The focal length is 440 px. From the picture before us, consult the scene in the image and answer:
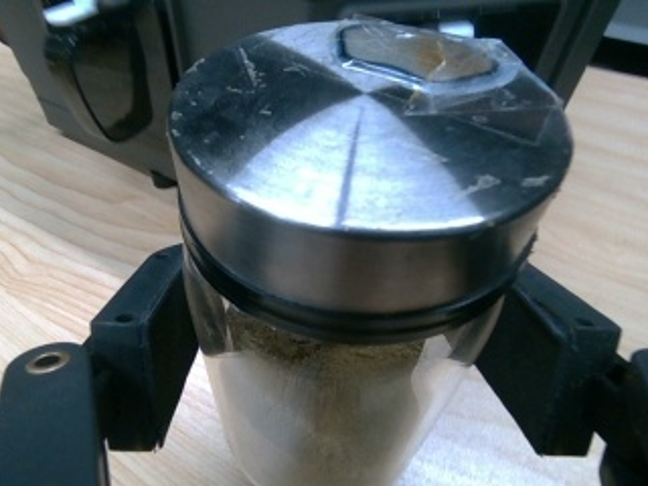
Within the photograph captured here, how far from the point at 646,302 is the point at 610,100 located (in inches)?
6.53

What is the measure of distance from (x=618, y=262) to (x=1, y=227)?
0.755ft

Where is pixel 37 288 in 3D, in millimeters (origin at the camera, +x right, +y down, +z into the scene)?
(-92, 15, 135)

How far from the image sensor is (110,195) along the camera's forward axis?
0.17 meters

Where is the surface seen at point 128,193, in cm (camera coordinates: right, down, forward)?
(-8.0, -2.0, 17.4)

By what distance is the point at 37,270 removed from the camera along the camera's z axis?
0.14 m

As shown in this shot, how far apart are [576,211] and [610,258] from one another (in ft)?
0.09

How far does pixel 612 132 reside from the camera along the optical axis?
24.4 centimetres

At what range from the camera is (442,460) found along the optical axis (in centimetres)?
11.3

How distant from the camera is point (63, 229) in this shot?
0.16m

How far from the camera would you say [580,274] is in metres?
0.17

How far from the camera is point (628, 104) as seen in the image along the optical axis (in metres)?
0.27

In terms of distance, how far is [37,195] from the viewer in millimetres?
168

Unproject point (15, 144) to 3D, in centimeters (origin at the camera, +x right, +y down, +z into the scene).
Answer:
(-14.3, -4.6, 19.3)

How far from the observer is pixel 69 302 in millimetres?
132

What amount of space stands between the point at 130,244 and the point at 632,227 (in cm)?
19.7

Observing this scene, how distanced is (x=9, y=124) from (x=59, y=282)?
121 mm
